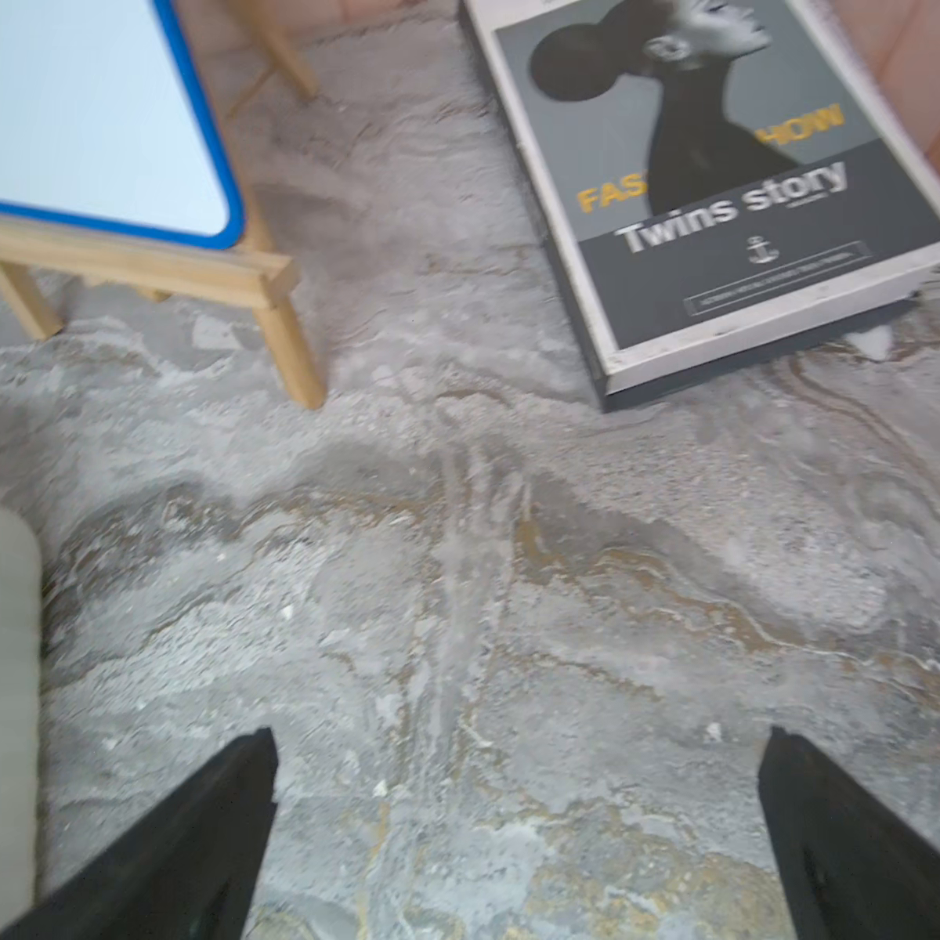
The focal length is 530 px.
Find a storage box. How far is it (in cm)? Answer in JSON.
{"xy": [749, 217], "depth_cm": 25.0}
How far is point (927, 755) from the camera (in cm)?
21.2
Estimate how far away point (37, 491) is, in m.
0.290
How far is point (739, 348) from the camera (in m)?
0.246
